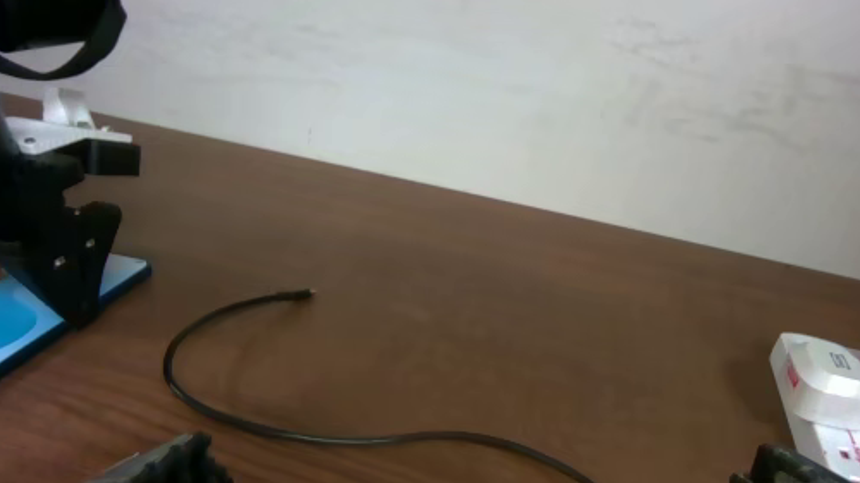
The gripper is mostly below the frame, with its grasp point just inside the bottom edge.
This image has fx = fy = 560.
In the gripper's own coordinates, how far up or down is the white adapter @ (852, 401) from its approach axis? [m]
down by 0.138 m
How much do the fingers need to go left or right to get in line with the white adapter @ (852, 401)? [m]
right by 0.213 m
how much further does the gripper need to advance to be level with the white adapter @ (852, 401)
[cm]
19.0 cm
